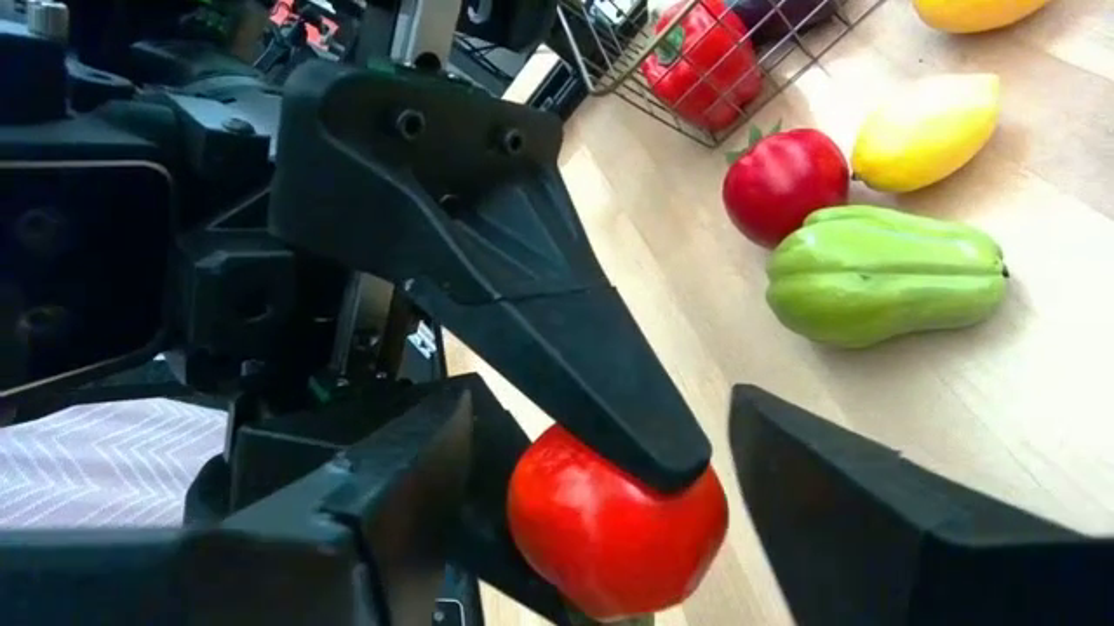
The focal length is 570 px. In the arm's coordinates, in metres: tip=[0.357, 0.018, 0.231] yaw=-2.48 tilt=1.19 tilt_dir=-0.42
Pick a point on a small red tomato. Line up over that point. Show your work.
Small red tomato: at (613, 520)
Spot straight below the gripper: (615, 412)
Error right in the image ≈ 0.009 m
Error up in the image ≈ -0.024 m
Image right, in the arm's axes = (cos(yaw), sin(yaw)) = (cos(-2.48), sin(-2.48)) = (-0.789, -0.614)
Image up, in the arm's axes = (-sin(yaw), cos(yaw)) = (0.614, -0.789)
Move = error right × image right + error up × image up = 0.009 × (-0.789, -0.614) + (-0.024) × (0.614, -0.789) = (-0.022, 0.013) m
Goal = tip + move = (0.357, 0.018) + (-0.022, 0.013) = (0.335, 0.031) m
Distance to move = √((-0.022)² + 0.013²) = 0.026 m
Already lined up (within 0.02 m)? 0.026 ≥ 0.02, so no
